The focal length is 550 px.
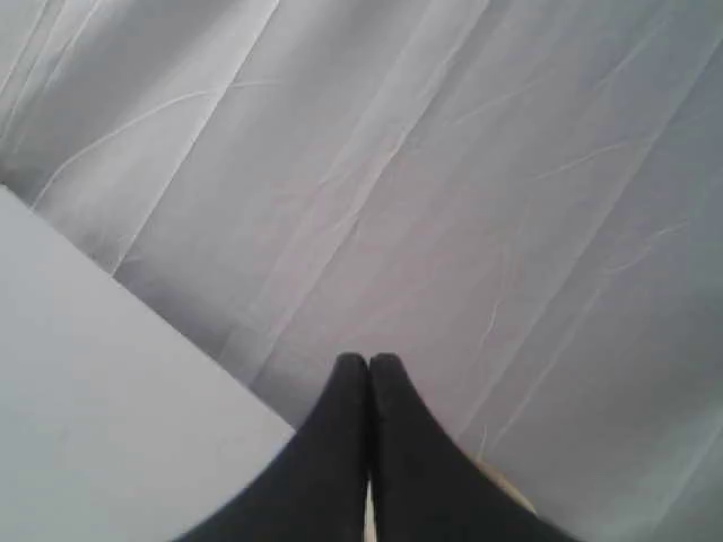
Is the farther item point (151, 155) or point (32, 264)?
point (151, 155)

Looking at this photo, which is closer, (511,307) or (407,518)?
(407,518)

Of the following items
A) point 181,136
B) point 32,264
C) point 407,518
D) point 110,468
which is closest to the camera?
point 407,518

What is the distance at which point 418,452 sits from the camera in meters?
0.079

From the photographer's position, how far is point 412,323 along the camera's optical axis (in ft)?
2.494

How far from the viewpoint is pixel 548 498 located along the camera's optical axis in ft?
2.445

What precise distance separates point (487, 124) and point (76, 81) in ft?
1.926

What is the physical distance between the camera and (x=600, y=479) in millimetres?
734

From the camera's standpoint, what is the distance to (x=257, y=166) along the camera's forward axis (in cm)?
78.3

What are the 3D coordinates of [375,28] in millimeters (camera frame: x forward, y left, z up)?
(750, -22, 291)

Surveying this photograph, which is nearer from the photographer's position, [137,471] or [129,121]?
[137,471]

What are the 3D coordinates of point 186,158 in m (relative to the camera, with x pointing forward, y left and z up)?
(0.797, 0.246, 0.125)

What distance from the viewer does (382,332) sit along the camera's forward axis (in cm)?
76.7

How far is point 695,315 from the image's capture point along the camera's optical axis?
2.326 feet

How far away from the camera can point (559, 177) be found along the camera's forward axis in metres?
0.726

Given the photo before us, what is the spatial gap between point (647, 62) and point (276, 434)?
664 mm

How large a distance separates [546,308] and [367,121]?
346mm

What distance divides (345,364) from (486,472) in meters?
0.726

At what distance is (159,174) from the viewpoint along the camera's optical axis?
0.803 meters

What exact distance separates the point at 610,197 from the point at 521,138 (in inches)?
5.35

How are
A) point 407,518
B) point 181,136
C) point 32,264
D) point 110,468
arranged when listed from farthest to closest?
point 181,136 → point 32,264 → point 110,468 → point 407,518

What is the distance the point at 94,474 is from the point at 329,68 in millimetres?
554

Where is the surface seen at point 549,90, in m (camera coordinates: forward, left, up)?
(0.724, -0.246, 0.201)
